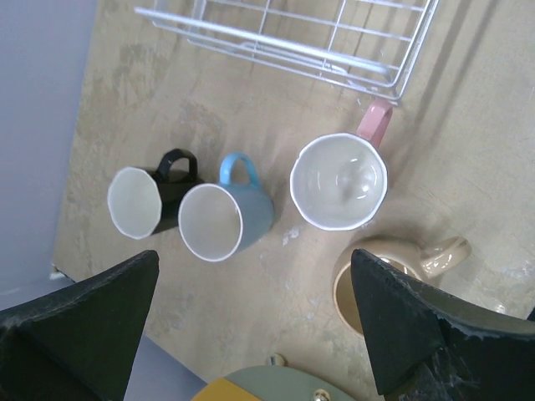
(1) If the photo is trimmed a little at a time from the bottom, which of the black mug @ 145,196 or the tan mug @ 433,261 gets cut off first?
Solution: The tan mug.
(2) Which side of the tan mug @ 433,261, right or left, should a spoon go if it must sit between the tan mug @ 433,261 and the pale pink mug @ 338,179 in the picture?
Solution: Left.
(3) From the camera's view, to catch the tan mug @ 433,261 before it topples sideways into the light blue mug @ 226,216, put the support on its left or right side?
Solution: Left.
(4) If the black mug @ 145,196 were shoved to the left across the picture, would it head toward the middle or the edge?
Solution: The edge.
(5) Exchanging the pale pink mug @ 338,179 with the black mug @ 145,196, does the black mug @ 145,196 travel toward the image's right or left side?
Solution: Right.
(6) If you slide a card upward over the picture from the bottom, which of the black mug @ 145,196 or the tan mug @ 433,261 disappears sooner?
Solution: The tan mug.
